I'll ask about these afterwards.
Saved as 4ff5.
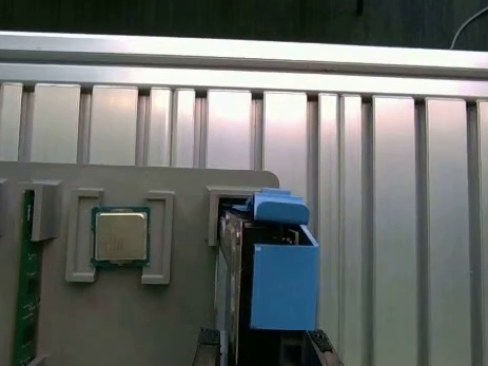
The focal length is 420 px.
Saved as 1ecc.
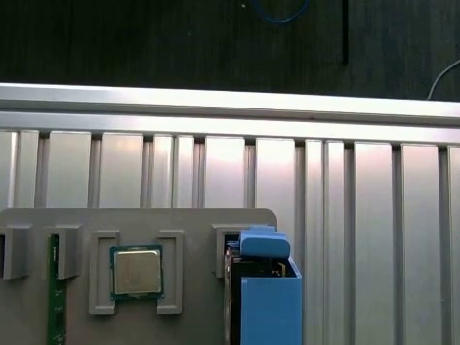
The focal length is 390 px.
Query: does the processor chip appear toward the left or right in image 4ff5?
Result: Left.
